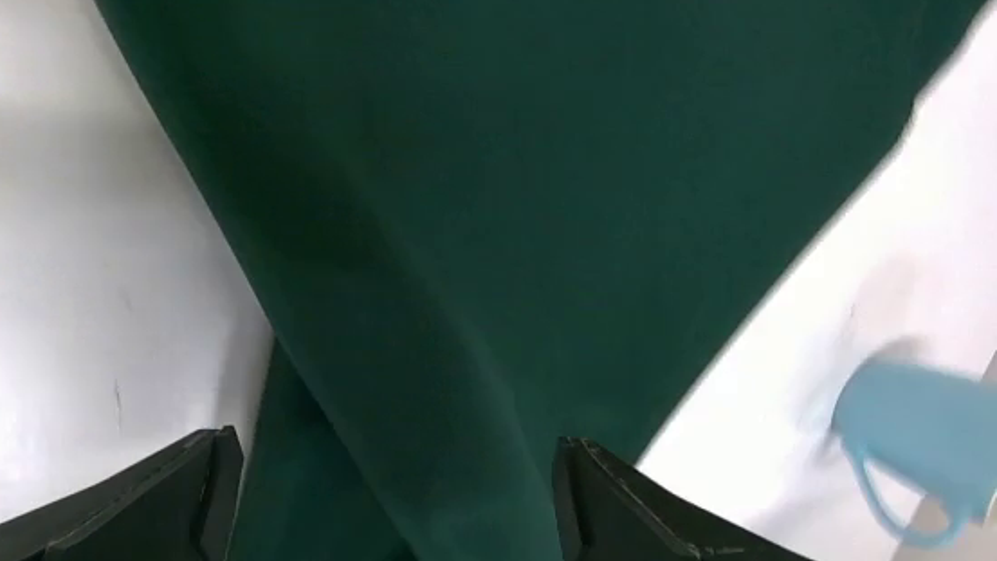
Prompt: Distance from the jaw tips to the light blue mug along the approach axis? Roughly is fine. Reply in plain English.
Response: In the pointing direction, the distance still to close between the jaws and the light blue mug is 0.17 meters.

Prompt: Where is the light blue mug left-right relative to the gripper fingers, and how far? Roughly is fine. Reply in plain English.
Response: The arm's lateral step to align the jaws with the light blue mug is 0.32 meters to the right.

